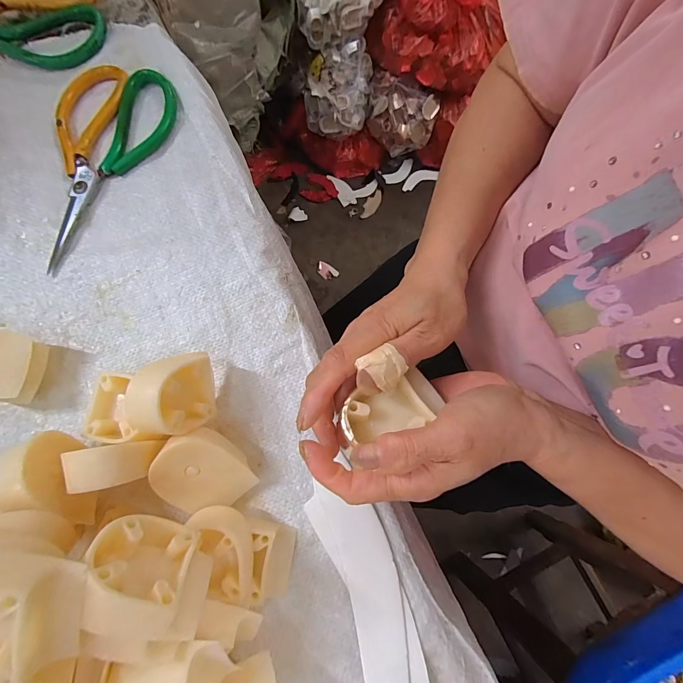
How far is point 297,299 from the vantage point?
0.30m

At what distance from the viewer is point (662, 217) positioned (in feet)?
0.52

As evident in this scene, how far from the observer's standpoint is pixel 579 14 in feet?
0.63

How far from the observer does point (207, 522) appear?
0.715ft

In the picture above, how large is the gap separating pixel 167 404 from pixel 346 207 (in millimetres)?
986

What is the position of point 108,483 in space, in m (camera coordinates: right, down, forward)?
(-0.134, 0.082, 0.201)

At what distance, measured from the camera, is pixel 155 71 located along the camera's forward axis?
1.030 feet

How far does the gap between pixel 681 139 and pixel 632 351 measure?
0.307ft

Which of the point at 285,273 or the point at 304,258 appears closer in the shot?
the point at 285,273

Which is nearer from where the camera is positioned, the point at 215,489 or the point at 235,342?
the point at 215,489

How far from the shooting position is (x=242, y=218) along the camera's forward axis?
29.7 centimetres

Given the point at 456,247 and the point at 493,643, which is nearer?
the point at 456,247

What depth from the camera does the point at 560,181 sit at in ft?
0.63

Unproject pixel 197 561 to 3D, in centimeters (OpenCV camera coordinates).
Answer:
(-8.0, 12.3, 19.5)

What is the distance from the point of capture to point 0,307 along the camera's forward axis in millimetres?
285

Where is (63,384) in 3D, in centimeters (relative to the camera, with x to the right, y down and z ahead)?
(-21.8, 3.3, 27.3)

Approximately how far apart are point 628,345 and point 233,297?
0.849 feet

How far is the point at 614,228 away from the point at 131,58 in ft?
1.35

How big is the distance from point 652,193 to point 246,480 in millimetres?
275

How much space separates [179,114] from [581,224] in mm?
331

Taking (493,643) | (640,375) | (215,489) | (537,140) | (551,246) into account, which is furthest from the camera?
(493,643)

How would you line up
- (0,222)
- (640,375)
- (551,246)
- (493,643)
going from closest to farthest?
1. (640,375)
2. (551,246)
3. (0,222)
4. (493,643)

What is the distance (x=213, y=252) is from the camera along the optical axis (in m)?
0.29
